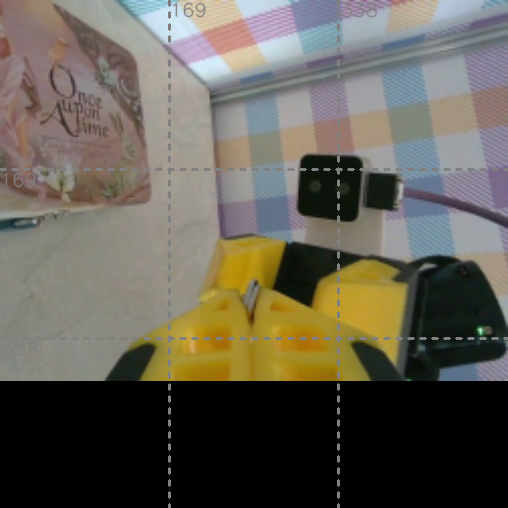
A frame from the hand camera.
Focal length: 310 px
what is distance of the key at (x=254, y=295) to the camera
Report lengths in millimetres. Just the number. 86
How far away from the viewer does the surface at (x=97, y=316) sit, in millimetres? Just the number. 372
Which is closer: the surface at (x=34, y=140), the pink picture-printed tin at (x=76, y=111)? surface at (x=34, y=140)
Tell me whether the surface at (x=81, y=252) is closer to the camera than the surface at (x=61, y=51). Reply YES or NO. NO
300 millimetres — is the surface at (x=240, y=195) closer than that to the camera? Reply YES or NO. NO
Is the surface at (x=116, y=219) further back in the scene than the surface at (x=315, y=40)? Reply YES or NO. NO
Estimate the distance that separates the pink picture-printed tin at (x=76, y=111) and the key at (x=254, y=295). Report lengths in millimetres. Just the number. 262
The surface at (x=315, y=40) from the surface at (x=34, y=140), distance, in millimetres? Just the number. 609
